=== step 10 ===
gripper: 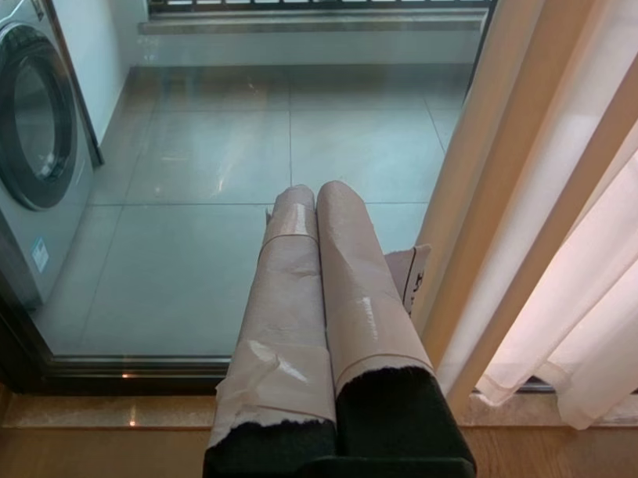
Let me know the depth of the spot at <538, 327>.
1.025 meters
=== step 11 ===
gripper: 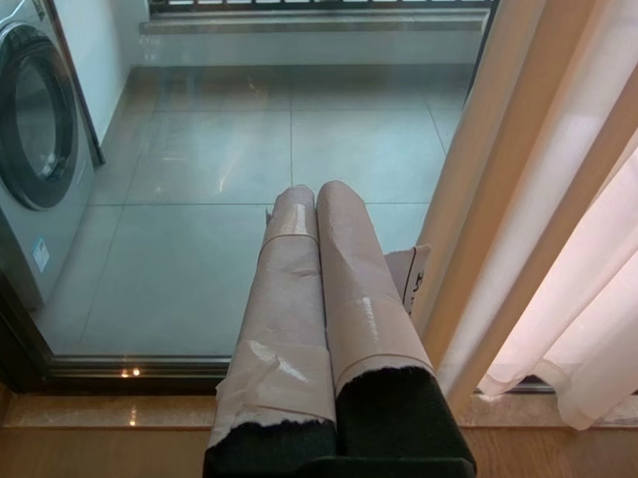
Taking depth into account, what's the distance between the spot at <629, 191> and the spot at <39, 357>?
1.161 meters
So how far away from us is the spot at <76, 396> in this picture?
1.155 meters
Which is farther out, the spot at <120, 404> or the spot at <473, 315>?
the spot at <120, 404>
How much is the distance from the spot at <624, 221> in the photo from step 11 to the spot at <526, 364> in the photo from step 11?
0.405 meters
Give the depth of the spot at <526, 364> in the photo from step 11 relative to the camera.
1.086 meters
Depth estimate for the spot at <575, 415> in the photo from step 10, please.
1.225 meters
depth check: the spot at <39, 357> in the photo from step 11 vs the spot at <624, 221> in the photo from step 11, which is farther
the spot at <39, 357> in the photo from step 11
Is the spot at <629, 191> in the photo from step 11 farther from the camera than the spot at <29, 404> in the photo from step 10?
no
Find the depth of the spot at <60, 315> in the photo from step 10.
1.064 meters
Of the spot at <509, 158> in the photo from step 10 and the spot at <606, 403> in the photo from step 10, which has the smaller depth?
the spot at <509, 158> in the photo from step 10
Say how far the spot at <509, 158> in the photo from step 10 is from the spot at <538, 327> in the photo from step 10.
0.639 meters
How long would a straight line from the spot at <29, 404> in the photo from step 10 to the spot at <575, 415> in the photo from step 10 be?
1.280 meters
